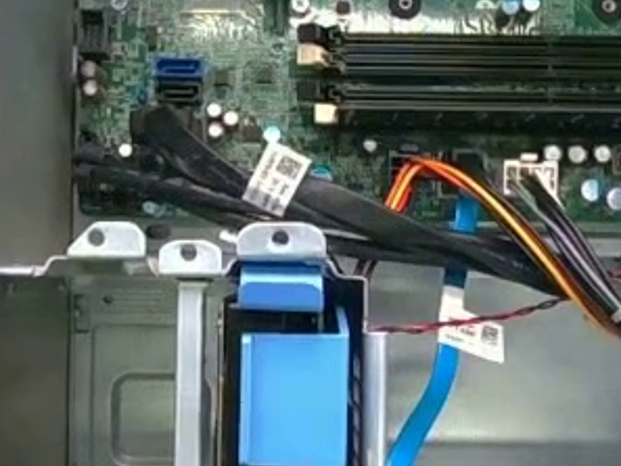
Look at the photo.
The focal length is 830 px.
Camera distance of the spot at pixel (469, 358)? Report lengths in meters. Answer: 0.324
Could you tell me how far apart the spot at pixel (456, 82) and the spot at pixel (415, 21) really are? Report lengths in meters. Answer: 0.029
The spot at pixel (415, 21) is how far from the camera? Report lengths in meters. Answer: 0.311
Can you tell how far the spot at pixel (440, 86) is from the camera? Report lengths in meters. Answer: 0.302
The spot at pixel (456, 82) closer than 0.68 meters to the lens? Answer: Yes
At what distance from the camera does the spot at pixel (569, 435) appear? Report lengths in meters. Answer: 0.323
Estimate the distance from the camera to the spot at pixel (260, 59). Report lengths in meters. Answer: 0.308
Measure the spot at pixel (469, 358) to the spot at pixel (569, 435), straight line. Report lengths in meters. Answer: 0.049
